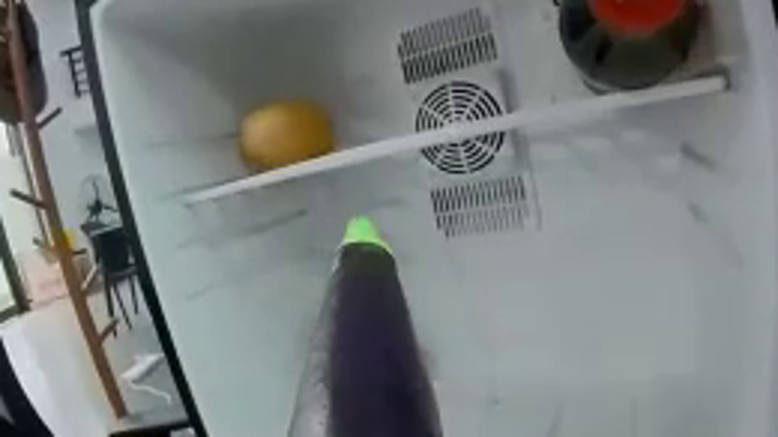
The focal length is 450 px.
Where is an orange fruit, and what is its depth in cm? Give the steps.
Position in the image: (285, 136)
Edge pixels: (237, 146), (330, 122)
Size in pixels = sqrt((330 - 237)**2 + (146 - 122)**2) = 96 px
Physical size ~ 8.0 cm
Depth = focal length * physical size / size in pixels = 450 * 8.0 / 96 = 37.5 cm
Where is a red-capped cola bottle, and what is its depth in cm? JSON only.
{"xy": [632, 13], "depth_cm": 11.7}
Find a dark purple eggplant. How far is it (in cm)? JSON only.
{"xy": [372, 426], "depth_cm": 10.8}
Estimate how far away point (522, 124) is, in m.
0.205
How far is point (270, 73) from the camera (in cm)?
43.1
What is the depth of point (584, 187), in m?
0.355
